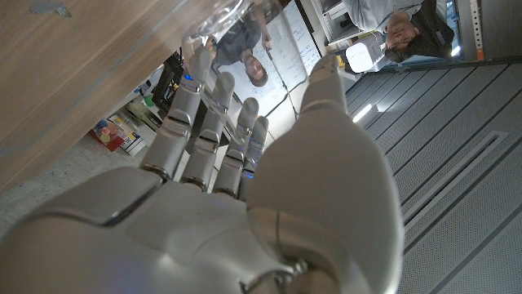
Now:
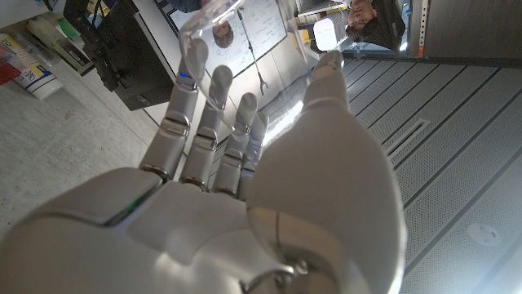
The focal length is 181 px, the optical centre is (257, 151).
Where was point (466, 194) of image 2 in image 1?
out of view
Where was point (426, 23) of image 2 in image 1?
[481, 24]
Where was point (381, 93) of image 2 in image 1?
[434, 106]
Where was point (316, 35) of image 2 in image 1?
[350, 58]
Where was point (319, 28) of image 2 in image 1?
[352, 53]
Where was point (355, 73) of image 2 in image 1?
[400, 87]
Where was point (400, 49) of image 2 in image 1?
[452, 55]
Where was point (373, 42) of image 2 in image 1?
[416, 53]
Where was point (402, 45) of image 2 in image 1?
[453, 50]
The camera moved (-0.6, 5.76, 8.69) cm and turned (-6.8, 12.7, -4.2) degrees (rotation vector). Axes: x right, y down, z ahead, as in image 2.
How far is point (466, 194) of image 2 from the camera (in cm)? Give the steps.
Match in image 1: out of view, so can't triangulate
Depth by eye ≈ 107.2 cm
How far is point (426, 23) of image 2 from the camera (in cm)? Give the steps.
Match in image 1: (481, 24)
Lens distortion: small, but non-square pixels can throw off triangulation
Depth by eye ≈ 167.0 cm
